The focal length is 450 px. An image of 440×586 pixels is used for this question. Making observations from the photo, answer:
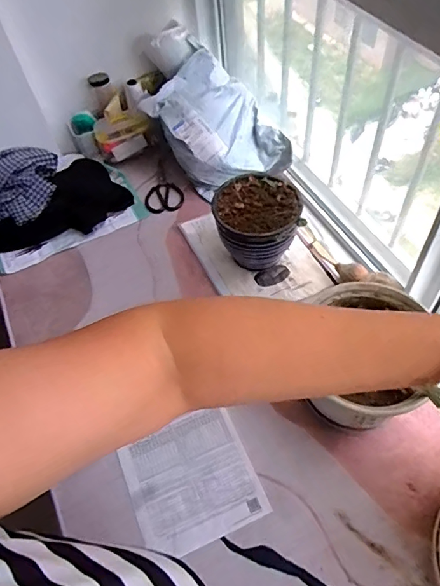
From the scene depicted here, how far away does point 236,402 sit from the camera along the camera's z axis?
340 mm

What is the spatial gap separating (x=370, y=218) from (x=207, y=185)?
0.413m

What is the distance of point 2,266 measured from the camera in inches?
43.64

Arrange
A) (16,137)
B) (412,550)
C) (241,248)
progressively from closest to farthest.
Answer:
1. (412,550)
2. (241,248)
3. (16,137)

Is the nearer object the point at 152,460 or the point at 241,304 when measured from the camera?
the point at 241,304

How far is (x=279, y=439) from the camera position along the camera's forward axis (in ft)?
2.563

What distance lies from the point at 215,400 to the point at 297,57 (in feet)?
3.399

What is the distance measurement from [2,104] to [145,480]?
936 millimetres

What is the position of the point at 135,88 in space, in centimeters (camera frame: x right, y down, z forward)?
(-22.4, -54.2, 120.3)

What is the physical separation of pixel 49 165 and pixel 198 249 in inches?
17.23

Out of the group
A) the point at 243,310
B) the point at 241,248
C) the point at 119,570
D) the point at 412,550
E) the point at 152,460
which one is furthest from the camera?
the point at 241,248

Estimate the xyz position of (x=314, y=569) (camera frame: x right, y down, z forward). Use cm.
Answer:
(14.3, 42.0, 67.0)

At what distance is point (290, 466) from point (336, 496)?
0.086 metres

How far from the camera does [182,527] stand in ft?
2.355

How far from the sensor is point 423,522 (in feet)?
2.318

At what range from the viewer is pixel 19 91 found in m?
1.095

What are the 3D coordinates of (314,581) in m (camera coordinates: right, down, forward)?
(0.143, 0.438, 0.669)

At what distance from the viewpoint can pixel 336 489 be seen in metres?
0.736

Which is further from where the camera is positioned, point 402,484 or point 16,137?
point 16,137

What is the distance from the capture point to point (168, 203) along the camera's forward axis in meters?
1.162

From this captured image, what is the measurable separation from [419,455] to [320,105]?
81.4cm

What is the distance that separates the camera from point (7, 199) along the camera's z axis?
1104 millimetres
